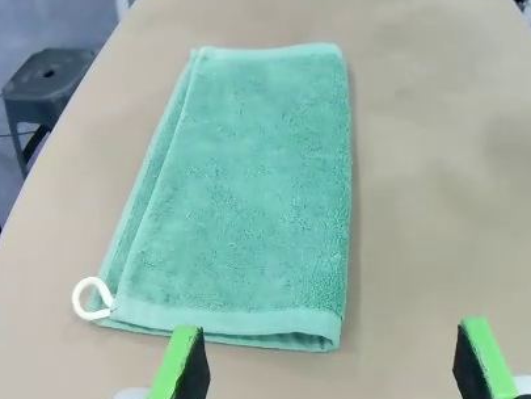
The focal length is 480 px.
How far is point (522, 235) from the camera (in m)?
0.40
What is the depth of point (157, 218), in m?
0.36
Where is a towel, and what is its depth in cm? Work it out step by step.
Location: (247, 190)
Opposite edges: (138, 175), (350, 203)
Size in pixels = √((350 - 138)² + (203 - 175)²) = 214 px
Actual size ≈ 18.4 cm
Distance from the camera = focal length × actual size / size in pixels = 480 × 18.4 / 214 = 41.3 cm
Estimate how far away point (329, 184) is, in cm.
40.7
